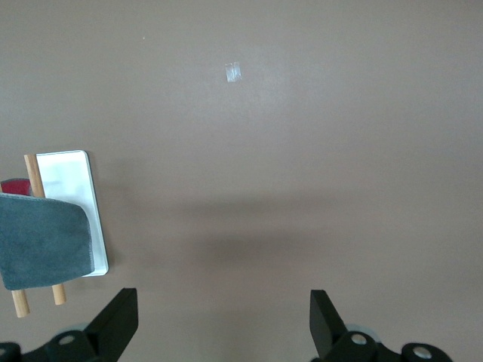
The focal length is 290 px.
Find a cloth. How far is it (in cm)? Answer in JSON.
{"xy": [46, 243], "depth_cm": 44.3}
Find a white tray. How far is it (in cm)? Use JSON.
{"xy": [66, 175], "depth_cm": 53.4}
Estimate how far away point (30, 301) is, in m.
0.581
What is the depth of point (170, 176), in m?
0.533
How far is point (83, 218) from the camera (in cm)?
49.5
